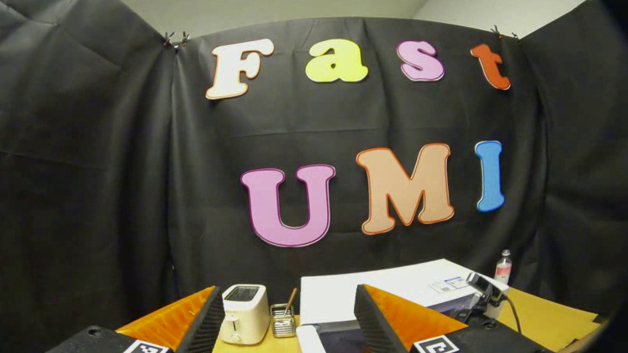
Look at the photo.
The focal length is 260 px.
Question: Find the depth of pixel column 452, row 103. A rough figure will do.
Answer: About 829 millimetres

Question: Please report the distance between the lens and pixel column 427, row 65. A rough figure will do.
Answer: About 857 millimetres

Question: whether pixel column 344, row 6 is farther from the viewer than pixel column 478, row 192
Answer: Yes

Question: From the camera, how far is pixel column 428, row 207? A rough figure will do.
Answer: About 784 millimetres

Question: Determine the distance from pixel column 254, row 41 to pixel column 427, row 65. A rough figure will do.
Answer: About 711 millimetres

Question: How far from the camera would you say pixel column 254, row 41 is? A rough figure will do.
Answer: About 873 millimetres

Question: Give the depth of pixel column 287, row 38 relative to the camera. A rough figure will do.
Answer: About 880 millimetres

